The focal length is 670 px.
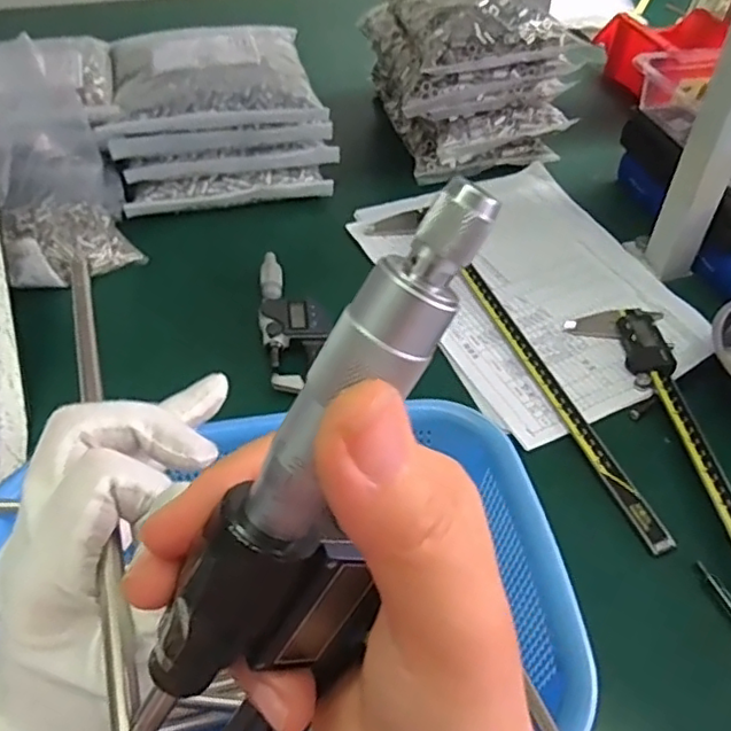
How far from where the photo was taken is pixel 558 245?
0.60m

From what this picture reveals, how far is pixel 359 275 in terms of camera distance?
58.4 centimetres

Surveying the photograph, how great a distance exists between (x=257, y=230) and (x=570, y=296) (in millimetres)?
296

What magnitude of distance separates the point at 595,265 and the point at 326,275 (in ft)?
0.78

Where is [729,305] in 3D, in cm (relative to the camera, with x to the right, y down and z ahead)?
(27.5, -4.5, 48.5)

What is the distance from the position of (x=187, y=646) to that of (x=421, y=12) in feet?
2.10

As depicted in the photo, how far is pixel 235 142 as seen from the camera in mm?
614

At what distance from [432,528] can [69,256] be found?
545 millimetres

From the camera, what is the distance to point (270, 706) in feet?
0.51

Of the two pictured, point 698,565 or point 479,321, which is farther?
point 479,321

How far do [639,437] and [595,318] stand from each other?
0.387ft

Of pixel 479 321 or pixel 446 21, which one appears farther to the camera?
pixel 446 21

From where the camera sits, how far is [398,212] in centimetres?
64.1

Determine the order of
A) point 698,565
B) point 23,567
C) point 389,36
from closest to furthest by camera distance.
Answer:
point 23,567 → point 698,565 → point 389,36

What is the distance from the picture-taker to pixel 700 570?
389 mm

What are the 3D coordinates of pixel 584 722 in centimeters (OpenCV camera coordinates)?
(9.4, 15.1, 27.6)

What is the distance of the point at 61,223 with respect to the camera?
58.9cm

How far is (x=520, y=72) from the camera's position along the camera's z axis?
0.62 metres

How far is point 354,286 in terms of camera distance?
57.9cm

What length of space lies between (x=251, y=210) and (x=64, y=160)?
16.5cm

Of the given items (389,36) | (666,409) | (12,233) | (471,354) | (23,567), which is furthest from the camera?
(389,36)

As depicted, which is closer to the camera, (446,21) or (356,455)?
(356,455)

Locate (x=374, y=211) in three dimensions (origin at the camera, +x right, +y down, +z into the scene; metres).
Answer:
(0.011, -0.149, 0.645)
